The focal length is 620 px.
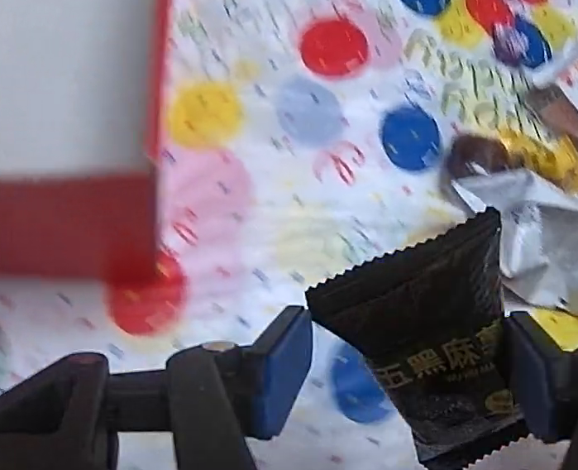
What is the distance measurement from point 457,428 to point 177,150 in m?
0.21

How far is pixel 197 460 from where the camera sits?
0.240ft

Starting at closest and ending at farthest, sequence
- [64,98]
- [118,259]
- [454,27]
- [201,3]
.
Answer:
1. [118,259]
2. [64,98]
3. [201,3]
4. [454,27]

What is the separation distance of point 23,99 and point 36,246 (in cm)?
11.0

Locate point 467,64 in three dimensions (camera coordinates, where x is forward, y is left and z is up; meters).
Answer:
(0.381, -0.115, 0.111)

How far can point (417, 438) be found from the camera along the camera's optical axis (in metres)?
0.16

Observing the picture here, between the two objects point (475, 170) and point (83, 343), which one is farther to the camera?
point (475, 170)

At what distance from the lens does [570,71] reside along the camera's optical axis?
0.36 meters

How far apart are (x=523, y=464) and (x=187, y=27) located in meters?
0.30

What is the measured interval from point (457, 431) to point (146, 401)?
3.78 inches

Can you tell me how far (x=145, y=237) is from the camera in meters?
0.23

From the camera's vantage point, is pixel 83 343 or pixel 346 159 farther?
pixel 346 159

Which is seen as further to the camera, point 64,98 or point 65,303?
point 64,98

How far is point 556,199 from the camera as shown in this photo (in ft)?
0.91

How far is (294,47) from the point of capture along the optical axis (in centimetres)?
35.5

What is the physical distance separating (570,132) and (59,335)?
1.058ft

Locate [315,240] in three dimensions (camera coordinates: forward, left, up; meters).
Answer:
(0.306, -0.013, -0.003)

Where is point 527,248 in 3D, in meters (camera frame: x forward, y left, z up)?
(0.271, -0.109, -0.007)

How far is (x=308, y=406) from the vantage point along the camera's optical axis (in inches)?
10.71

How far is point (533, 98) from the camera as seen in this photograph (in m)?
0.37

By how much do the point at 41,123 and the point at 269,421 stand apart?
23.8 centimetres

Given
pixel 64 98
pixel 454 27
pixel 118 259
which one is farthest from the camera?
pixel 454 27

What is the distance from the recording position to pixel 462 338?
14.5 cm
